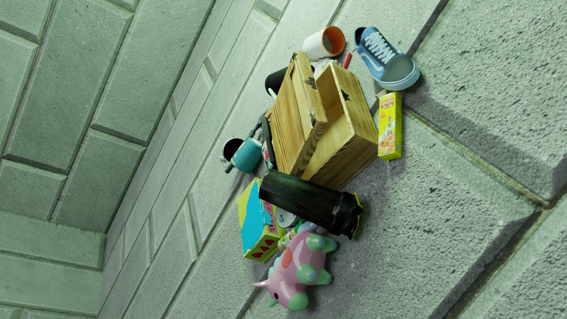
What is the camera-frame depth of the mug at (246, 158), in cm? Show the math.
Edges: (257, 140), (239, 170)
Actual size across the view ≈ 11.9 cm
Apparent size = √((257 - 239)² + (170 - 140)²) = 35 px
Focal length ≈ 410 px
Distance from the camera = focal length × actual size / apparent size = 410 × 11.9 / 35 = 139.4 cm
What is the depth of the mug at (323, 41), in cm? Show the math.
Edges: (306, 55), (344, 35)
Actual size across the view ≈ 12.4 cm
Apparent size = √((344 - 306)² + (55 - 35)²) = 43 px
Distance from the camera = focal length × actual size / apparent size = 410 × 12.4 / 43 = 118.2 cm
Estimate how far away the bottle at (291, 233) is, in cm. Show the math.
Edges: (302, 219), (279, 249)
Actual size across the view ≈ 9.8 cm
Apparent size = √((302 - 279)² + (249 - 219)²) = 38 px
Distance from the camera = focal length × actual size / apparent size = 410 × 9.8 / 38 = 105.7 cm
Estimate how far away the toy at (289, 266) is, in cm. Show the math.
Edges: (325, 236), (268, 306)
Actual size across the view ≈ 20.7 cm
Apparent size = √((325 - 268)² + (306 - 236)²) = 90 px
Distance from the camera = focal length × actual size / apparent size = 410 × 20.7 / 90 = 94.3 cm
